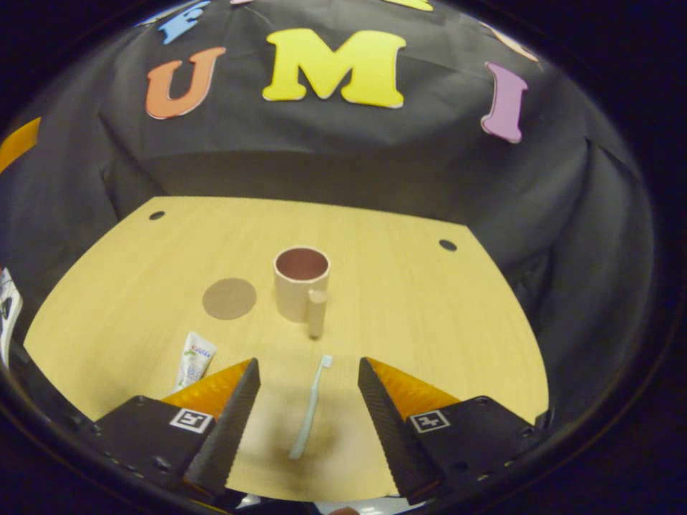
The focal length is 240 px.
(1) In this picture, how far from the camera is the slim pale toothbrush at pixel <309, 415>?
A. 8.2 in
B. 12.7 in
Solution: A
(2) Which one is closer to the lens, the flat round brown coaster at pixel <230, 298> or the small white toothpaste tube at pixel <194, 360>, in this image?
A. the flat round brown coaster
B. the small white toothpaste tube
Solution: B
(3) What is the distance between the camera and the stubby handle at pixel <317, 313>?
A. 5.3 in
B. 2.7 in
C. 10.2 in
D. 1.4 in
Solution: C
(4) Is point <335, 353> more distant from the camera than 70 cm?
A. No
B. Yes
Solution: A
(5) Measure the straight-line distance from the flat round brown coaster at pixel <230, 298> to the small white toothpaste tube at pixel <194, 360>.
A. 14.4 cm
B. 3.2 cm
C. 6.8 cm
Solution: A
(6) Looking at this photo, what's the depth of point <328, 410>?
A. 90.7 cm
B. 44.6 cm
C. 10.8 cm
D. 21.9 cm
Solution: D
